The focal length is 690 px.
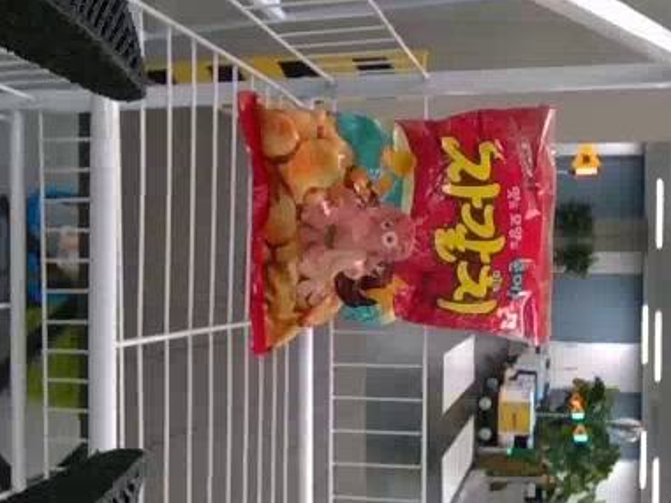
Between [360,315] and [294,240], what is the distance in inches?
2.84

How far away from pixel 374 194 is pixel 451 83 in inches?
4.91

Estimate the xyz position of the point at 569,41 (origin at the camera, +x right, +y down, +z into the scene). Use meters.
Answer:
(0.513, -0.463, 1.478)

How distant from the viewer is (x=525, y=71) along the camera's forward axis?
20.02 inches

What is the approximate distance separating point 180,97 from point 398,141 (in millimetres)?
217

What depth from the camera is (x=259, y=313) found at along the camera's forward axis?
474 mm

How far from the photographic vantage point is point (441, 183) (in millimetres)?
461

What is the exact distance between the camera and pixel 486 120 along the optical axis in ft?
1.60

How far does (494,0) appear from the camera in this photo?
1534 millimetres

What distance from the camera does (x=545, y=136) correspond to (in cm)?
50.1

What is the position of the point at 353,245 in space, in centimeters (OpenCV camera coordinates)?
(1.2, -0.4, 45.3)

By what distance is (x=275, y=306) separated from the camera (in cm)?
47.4

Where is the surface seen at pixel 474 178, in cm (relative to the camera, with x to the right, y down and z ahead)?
(9.5, -5.0, 46.8)

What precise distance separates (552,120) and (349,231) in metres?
0.19

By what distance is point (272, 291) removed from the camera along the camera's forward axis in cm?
47.3

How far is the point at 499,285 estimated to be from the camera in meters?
0.47
